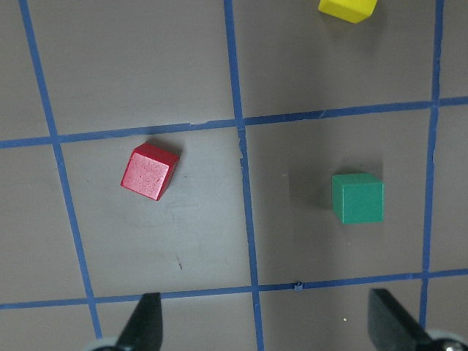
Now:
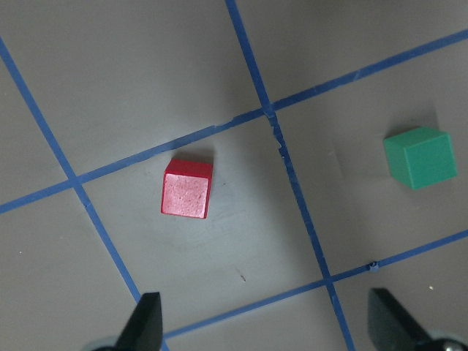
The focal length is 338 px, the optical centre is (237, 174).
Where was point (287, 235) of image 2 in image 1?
[229, 238]
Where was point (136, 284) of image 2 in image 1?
[83, 246]
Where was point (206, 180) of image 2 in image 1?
[167, 167]
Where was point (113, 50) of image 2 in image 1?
[119, 36]
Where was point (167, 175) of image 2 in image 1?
[135, 154]
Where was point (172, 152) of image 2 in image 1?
[147, 136]
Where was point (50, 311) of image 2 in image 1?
out of view
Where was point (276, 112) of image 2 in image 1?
[246, 126]
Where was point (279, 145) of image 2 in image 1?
[241, 156]
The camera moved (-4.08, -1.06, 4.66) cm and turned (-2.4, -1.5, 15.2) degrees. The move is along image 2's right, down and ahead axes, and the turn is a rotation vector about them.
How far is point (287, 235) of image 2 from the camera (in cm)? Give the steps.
Same point in image 1: (229, 238)
Lens distortion: small
Without the rotation = (229, 238) rotated by (2.4, 1.5, -15.2) degrees = (253, 222)
Parallax in x = 253 - 287 = -34 px
Pixels from centre = 253 - 237 = 16 px
Depth = (focal length * move right - pixels from centre * move ahead) / parallax = (338 * (-4.08) - 16 * 4.66) / (-34) = (-1379.04 - 74.56) / (-34) = -1453.6 / (-34) = 42.8 cm
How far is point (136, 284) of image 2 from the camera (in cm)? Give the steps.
Same point in image 1: (83, 246)
Lens distortion: small
Without the rotation = (83, 246) rotated by (2.4, 1.5, -15.2) degrees = (117, 267)
Parallax in x = 117 - 136 = -19 px
Pixels from centre = 117 - 237 = -120 px
Depth = (focal length * move right - pixels from centre * move ahead) / parallax = (338 * (-4.08) - (-120) * 4.66) / (-19) = (-1379.04 - (-559.2)) / (-19) = -819.84 / (-19) = 43.1 cm
